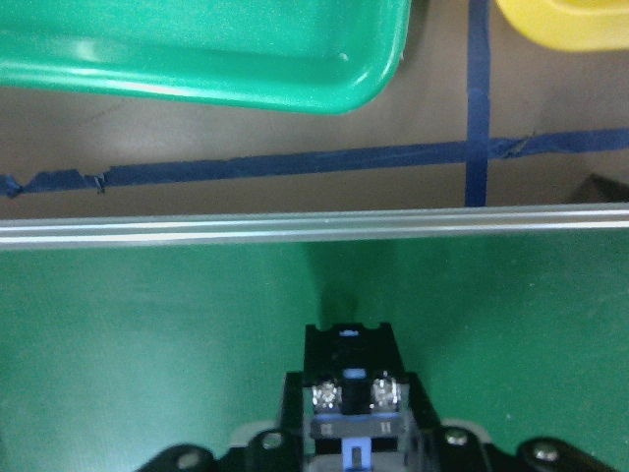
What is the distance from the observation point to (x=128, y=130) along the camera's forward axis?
21.3cm

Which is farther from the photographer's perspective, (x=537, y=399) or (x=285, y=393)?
(x=537, y=399)

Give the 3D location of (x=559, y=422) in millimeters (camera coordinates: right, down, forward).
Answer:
(95, 72, 177)

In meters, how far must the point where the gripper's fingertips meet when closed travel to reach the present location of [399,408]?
0.031

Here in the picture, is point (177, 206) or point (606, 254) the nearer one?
point (606, 254)

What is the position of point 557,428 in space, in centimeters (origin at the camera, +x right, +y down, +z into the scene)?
(9.4, 7.5, 17.8)

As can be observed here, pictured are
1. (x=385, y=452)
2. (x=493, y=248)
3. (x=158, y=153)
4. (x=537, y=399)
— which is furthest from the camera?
(x=158, y=153)

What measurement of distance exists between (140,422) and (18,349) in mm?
54

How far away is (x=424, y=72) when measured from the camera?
0.201 meters

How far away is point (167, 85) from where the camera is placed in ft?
0.594

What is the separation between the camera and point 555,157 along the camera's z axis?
0.211 metres

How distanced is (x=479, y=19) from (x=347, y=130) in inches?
2.81

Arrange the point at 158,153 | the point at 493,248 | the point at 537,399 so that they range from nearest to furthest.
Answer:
the point at 493,248
the point at 537,399
the point at 158,153

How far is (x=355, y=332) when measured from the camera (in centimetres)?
15.3

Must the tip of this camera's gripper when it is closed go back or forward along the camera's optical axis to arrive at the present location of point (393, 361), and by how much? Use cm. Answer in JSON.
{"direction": "back", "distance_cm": 2.0}

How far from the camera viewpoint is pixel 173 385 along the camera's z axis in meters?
0.178

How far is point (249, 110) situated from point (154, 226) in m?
0.074

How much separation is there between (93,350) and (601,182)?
0.231 metres

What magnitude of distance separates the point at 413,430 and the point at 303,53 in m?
0.154

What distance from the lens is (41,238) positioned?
16.0 centimetres

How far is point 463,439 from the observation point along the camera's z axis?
111 mm

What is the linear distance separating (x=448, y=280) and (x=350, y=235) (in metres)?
0.038

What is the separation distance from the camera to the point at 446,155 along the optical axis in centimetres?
21.3

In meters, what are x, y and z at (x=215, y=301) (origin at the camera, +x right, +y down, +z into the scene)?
(-0.036, 0.023, 0.164)

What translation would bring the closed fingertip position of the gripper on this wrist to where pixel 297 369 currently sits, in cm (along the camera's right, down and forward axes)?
(-1.9, -0.7, 1.3)

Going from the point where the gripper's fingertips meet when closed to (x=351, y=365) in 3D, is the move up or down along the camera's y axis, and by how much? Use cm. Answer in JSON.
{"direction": "up", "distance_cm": 1.8}

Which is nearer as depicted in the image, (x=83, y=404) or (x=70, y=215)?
(x=83, y=404)
